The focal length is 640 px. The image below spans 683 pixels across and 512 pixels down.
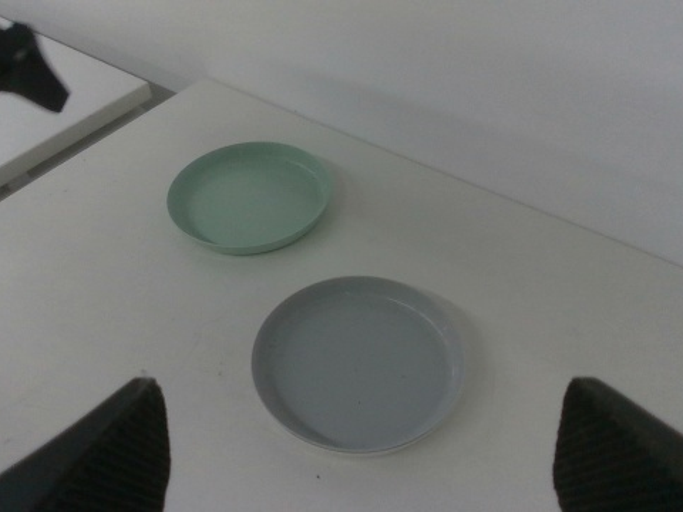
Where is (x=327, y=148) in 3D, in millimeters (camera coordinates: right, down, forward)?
(-17, -134, 802)

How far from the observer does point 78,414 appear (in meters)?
0.554

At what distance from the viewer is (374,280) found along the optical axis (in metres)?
0.621

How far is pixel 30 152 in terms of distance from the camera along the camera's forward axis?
2.681 ft

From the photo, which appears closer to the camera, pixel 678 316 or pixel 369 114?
pixel 678 316

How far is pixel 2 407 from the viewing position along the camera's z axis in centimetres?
56.0

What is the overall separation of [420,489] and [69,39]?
0.955 meters

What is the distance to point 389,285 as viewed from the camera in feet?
2.030

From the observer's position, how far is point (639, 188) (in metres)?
0.622

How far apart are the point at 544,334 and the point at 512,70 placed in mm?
256

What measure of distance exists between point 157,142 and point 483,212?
0.417m

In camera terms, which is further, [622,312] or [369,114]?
[369,114]

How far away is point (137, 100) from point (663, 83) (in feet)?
2.231

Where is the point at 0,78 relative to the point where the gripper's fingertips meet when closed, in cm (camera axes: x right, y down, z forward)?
(-24.0, -15.4, 32.5)

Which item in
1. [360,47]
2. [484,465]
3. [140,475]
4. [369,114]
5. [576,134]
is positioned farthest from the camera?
[369,114]

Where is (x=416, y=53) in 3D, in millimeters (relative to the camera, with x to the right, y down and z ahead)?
(80, -216, 690)

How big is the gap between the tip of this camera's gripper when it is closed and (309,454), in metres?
0.426

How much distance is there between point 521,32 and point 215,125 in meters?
0.411

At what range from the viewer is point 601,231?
2.243 ft

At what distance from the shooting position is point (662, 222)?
0.630 meters

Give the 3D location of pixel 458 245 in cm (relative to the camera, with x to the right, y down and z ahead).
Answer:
(12.4, -1.1, 68.3)

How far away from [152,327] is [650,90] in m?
0.496

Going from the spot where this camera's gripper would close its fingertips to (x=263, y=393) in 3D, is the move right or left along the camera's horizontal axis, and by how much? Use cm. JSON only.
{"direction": "left", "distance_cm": 6.9}

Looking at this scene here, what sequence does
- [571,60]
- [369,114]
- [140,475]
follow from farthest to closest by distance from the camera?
[369,114] > [571,60] > [140,475]

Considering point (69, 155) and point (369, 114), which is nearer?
point (369, 114)

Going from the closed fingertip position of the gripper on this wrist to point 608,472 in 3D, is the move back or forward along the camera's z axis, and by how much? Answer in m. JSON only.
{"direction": "back", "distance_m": 0.019}

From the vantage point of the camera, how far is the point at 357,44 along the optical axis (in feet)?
2.409
